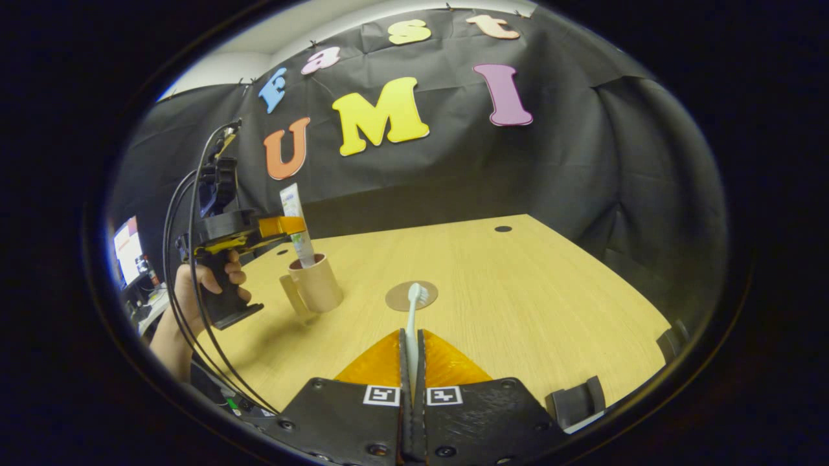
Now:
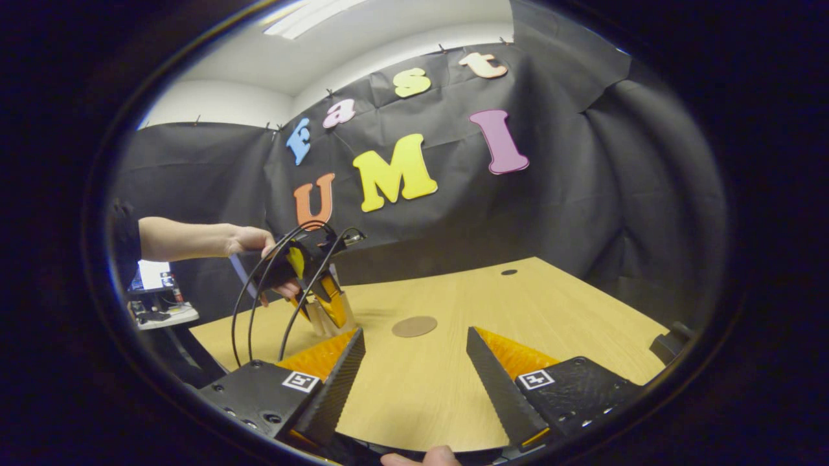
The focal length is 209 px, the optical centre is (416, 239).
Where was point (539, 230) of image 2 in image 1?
[534, 187]
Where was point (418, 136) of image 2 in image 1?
[411, 79]
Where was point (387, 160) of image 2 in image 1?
[372, 102]
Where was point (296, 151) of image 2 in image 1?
[269, 100]
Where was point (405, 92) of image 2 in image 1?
[401, 40]
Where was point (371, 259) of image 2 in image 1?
[349, 208]
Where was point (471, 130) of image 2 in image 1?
[473, 79]
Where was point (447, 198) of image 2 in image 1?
[440, 143]
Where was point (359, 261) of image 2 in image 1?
[336, 209]
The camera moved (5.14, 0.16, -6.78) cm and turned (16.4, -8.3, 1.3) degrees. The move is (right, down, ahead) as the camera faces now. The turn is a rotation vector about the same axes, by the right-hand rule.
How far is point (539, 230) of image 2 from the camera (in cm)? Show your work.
Match in image 1: (534, 187)
Lens distortion: too large to triangulate
Estimated depth: about 63.8 cm
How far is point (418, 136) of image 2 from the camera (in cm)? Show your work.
Match in image 1: (411, 79)
Lens distortion: too large to triangulate
Estimated depth: about 79.1 cm
